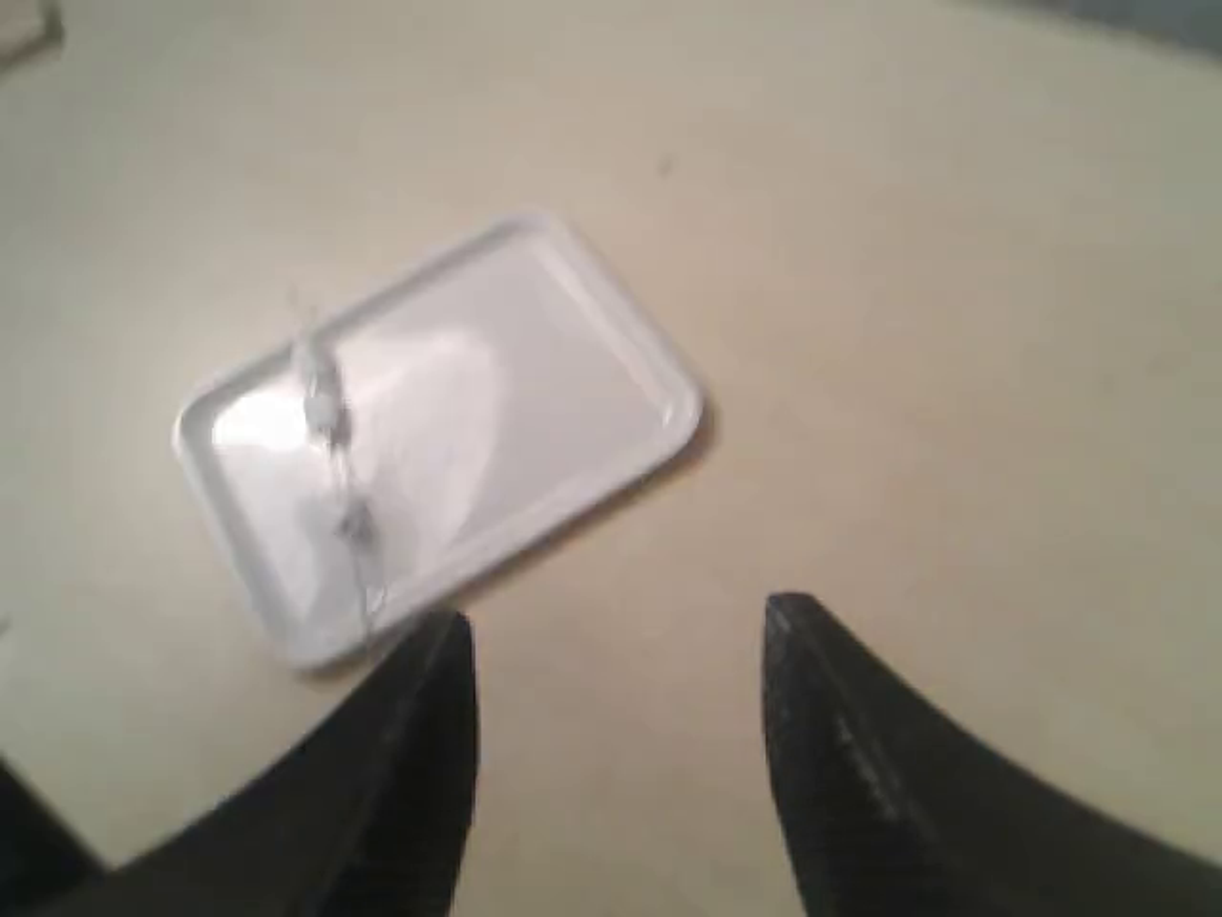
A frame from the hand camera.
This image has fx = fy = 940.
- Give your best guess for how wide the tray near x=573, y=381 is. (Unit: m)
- 0.254 meters
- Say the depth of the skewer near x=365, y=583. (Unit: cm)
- 48.2 centimeters
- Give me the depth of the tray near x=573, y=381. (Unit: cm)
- 50.7 centimeters
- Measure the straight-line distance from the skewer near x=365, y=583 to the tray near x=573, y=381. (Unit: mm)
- 150 millimeters
